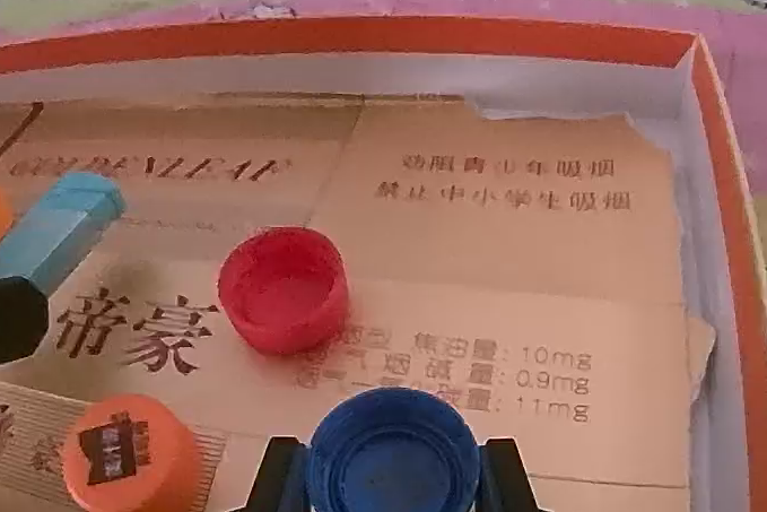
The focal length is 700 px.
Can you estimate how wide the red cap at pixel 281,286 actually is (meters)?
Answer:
Roughly 0.030 m
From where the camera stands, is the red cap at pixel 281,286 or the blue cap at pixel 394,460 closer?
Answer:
The blue cap
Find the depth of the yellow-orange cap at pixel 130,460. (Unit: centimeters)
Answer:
Roughly 13.6 cm
